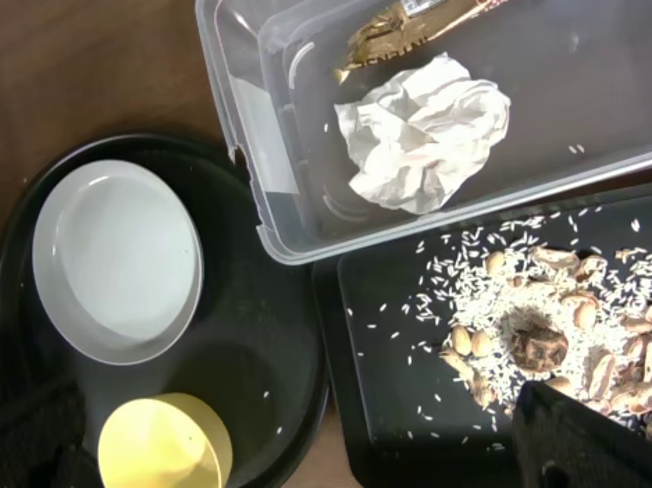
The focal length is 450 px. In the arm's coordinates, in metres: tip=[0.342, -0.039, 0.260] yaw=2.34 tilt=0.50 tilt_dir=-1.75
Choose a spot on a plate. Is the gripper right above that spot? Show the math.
Plate: pixel (116, 249)
Where the gripper would land: (402, 272)
Gap right in the image ~ -0.266 m
Gap up in the image ~ 0.011 m
Image right, in the arm's axes = (cos(yaw), sin(yaw)) = (cos(2.34), sin(2.34)) = (-0.696, 0.718)
Image up, in the arm's axes = (-sin(yaw), cos(yaw)) = (-0.718, -0.696)
Move = gap right * image right + gap up * image up = -0.266 * (-0.696, 0.718) + 0.011 * (-0.718, -0.696) = (0.177, -0.199) m
Goal = tip + move = (0.342, -0.039) + (0.177, -0.199) = (0.519, -0.238) m
Distance to move = sqrt(0.177**2 + (-0.199)**2) = 0.266 m
Lined up (within 0.02 m)? 0.266 >= 0.02, so no
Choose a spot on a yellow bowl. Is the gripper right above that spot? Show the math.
Yellow bowl: pixel (166, 446)
Where the gripper would land: (402, 272)
Gap right in the image ~ -0.213 m
Gap up in the image ~ -0.172 m
Image right, in the arm's axes = (cos(yaw), sin(yaw)) = (cos(2.34), sin(2.34)) = (-0.696, 0.718)
Image up, in the arm's axes = (-sin(yaw), cos(yaw)) = (-0.718, -0.696)
Move = gap right * image right + gap up * image up = -0.213 * (-0.696, 0.718) + (-0.172) * (-0.718, -0.696) = (0.272, -0.033) m
Goal = tip + move = (0.342, -0.039) + (0.272, -0.033) = (0.614, -0.072) m
Distance to move = sqrt(0.272**2 + (-0.033)**2) = 0.274 m
Lined up (within 0.02 m)? 0.274 >= 0.02, so no
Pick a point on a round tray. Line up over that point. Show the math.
Round tray: pixel (242, 362)
Where the gripper would land: (402, 272)
Gap right in the image ~ -0.136 m
Gap up in the image ~ -0.084 m
Image right, in the arm's axes = (cos(yaw), sin(yaw)) = (cos(2.34), sin(2.34)) = (-0.696, 0.718)
Image up, in the arm's axes = (-sin(yaw), cos(yaw)) = (-0.718, -0.696)
Move = gap right * image right + gap up * image up = -0.136 * (-0.696, 0.718) + (-0.084) * (-0.718, -0.696) = (0.155, -0.039) m
Goal = tip + move = (0.342, -0.039) + (0.155, -0.039) = (0.497, -0.078) m
Distance to move = sqrt(0.155**2 + (-0.039)**2) = 0.160 m
Already lined up (within 0.02 m)? 0.160 >= 0.02, so no
